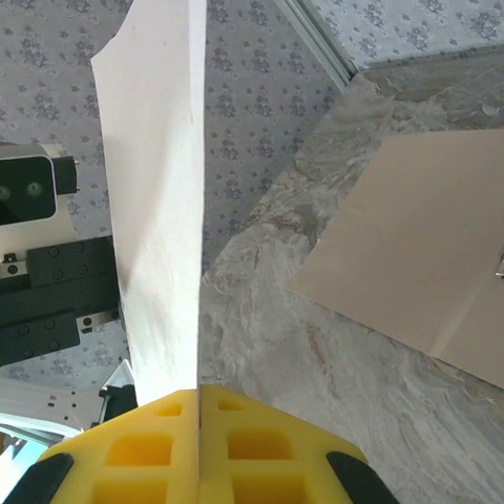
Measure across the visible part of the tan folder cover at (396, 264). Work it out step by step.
Real size ≈ 25.6 cm
Endpoints: (305, 264), (498, 264)
Apparent size = 498 - 305 = 193 px
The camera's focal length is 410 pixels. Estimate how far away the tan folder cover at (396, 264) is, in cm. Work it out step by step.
Distance = focal length · real size / apparent size = 410 · 25.6 / 193 = 54.4 cm
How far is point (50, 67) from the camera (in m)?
0.694
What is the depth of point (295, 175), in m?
0.804
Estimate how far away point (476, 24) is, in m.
0.607
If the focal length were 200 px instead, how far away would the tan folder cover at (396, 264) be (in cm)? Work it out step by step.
Distance = focal length · real size / apparent size = 200 · 25.6 / 193 = 26.5 cm
